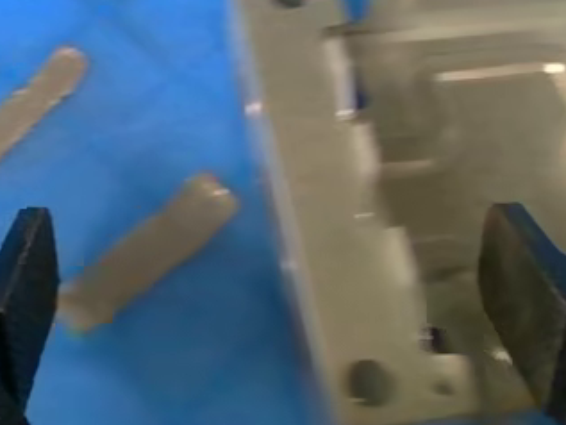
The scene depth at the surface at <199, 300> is 20.1cm.
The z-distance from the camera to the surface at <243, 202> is 21.6cm.
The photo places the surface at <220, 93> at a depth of 23.5cm.
